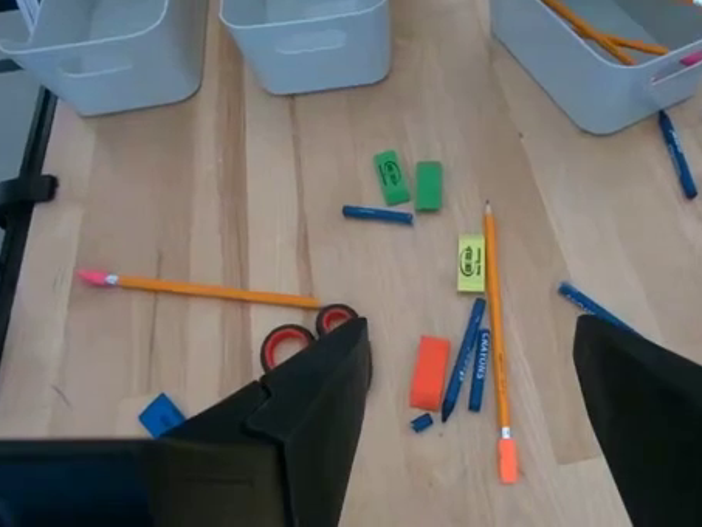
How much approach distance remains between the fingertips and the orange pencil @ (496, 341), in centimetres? ~20.3 centimetres
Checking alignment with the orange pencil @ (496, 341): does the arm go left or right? Right
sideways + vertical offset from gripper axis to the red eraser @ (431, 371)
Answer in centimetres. 0.5 centimetres left; 13.7 centimetres down
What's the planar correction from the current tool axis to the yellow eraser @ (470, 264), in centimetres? 2.4 centimetres right; 8.3 centimetres down
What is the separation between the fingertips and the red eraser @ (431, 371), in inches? ~9.2 inches
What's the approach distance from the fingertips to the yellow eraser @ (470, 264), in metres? ~0.247 metres
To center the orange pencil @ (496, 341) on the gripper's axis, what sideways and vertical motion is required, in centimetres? 4.0 centimetres right; 12.2 centimetres down
